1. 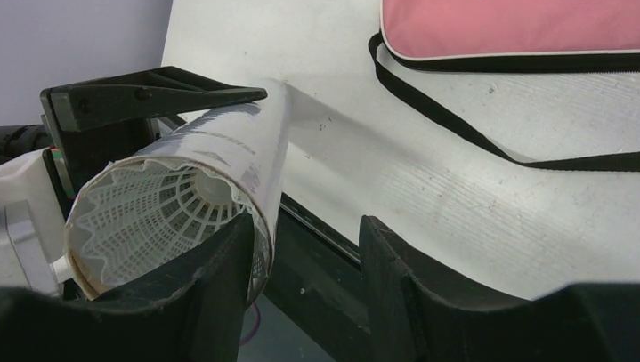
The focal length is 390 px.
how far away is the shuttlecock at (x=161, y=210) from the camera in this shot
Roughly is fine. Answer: 0.17 meters
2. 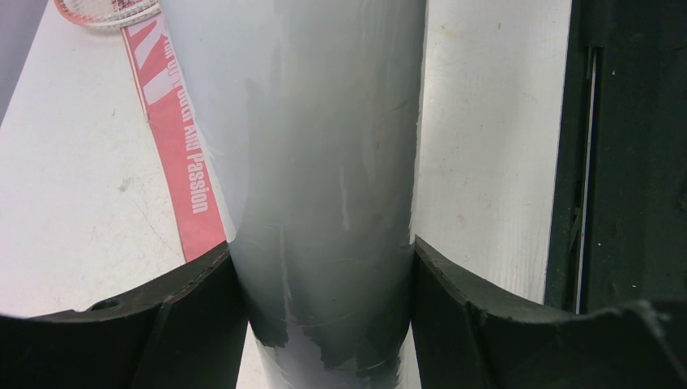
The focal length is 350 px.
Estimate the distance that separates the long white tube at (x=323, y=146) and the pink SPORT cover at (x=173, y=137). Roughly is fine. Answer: 0.37 meters
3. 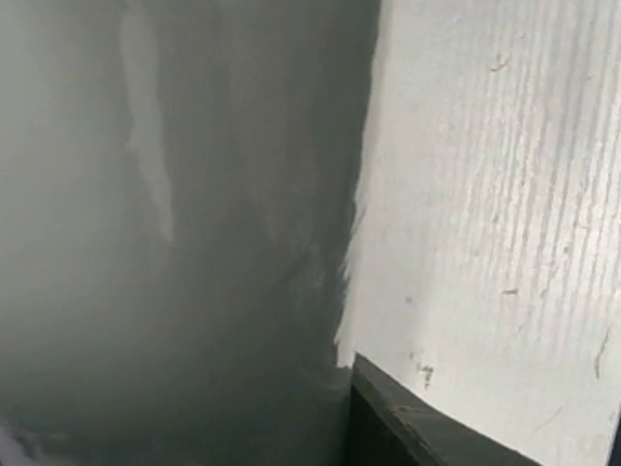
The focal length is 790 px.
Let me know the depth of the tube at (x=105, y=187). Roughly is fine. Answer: 0.07 meters
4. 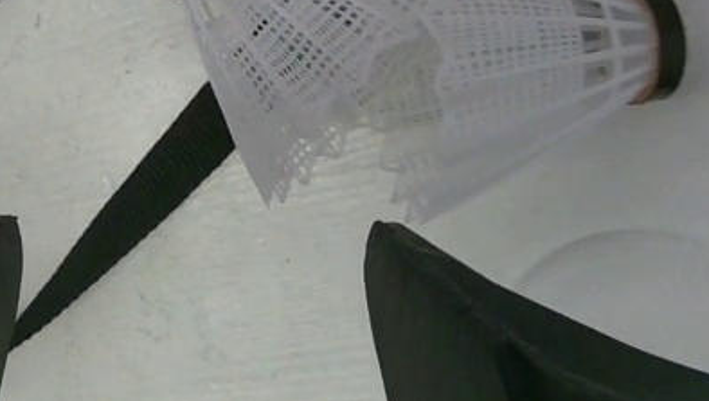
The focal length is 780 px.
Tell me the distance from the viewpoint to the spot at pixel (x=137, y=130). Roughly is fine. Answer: 0.21 meters
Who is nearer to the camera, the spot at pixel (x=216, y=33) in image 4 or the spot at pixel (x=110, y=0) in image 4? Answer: the spot at pixel (x=216, y=33) in image 4
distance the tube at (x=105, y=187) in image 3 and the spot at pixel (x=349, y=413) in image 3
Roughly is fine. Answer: 0.07 meters
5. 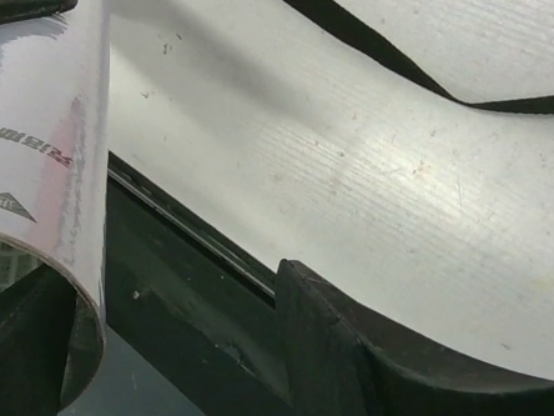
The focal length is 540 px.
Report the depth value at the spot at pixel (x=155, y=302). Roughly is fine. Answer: 0.49 meters
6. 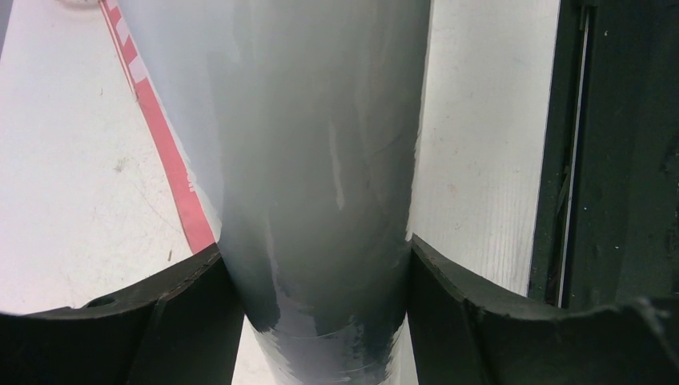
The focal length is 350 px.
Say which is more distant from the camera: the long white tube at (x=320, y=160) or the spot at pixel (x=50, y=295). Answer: the spot at pixel (x=50, y=295)
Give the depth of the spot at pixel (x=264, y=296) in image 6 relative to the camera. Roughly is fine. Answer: 0.10 meters
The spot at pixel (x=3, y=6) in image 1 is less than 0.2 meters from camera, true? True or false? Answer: false
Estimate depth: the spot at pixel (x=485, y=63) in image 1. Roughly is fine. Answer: 0.35 meters
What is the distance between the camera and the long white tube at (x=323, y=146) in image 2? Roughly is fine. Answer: 0.08 meters
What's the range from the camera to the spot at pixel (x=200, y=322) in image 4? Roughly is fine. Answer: 0.24 meters
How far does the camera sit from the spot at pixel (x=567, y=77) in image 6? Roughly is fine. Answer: 0.28 meters
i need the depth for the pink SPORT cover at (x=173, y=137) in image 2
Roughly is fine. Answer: 0.39 meters
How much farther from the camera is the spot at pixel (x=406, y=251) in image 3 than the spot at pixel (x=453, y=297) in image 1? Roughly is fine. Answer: 0.21 meters
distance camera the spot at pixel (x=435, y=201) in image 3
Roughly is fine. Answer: 0.28 meters
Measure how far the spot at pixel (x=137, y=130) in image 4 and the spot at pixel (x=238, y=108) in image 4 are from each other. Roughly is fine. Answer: 0.06 meters
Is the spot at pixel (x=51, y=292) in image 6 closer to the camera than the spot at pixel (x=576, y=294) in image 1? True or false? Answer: false
